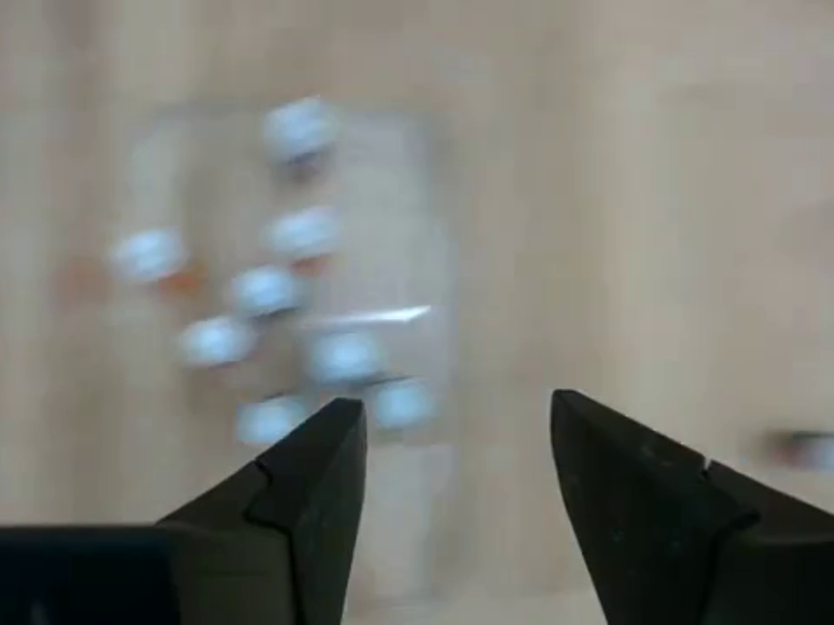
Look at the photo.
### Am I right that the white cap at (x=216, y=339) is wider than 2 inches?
Nope.

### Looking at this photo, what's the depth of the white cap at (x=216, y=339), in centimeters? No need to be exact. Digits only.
24

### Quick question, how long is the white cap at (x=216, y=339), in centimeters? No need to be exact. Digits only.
3

